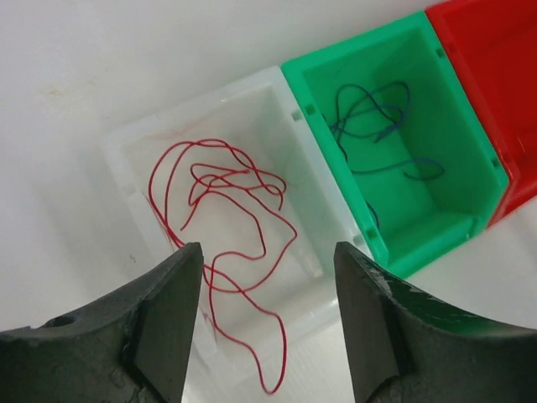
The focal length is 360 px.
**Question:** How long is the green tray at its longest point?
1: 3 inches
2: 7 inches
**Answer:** 2

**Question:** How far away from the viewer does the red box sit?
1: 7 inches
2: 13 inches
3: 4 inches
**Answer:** 2

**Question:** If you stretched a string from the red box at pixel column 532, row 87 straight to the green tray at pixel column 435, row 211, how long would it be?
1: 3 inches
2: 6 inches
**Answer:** 2

